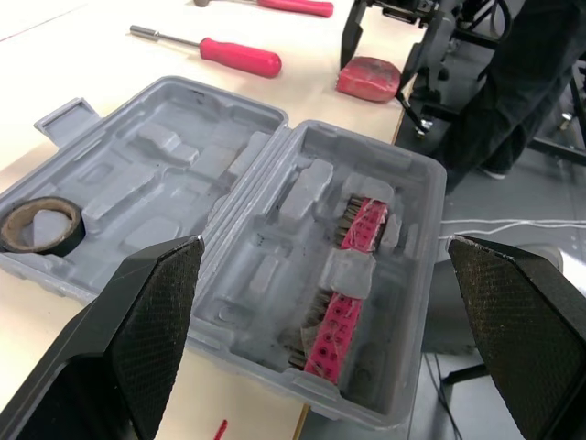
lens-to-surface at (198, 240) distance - 9.5 cm.
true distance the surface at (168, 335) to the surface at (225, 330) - 10.3 cm.
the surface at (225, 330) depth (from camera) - 17.5 cm.
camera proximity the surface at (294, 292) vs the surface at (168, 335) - The surface at (168, 335).
